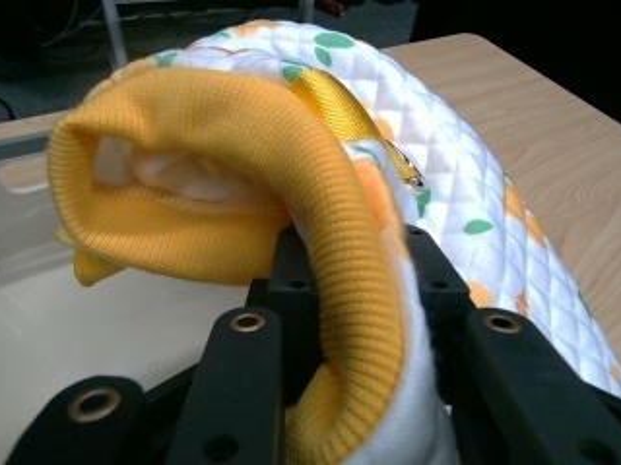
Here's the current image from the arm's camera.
Q1. Estimate the distance that separates the orange ribbed cuff near <237, 183> and point <191, 221>. (Unit: metres)
A1. 0.018 m

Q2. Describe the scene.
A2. Black gripper fingers hold a quilted white fabric item with a colourful print and a ribbed yellow-orange edge. It drapes between a translucent plastic bin on the left and a wood-look tabletop on the right. The background is dark, with some cables and a metal leg visible.

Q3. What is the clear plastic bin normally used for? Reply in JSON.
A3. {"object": "clear plastic bin", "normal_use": "holding and storing items"}

Q4. how far away is point <235, 225> from the camera in this shot
(Unit: metres)
A4. 0.113 m

Q5. Range to the orange ribbed cuff near <237, 183> in metres?
A5. 0.110 m

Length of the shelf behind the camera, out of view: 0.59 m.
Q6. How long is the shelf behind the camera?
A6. The shelf behind the camera is 0.59 m long.

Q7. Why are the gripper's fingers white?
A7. The gripper's fingers are actually black, not white.

Q8. depth from camera for the fabric near <363, 340>
(Unit: metres)
A8. 0.073 m

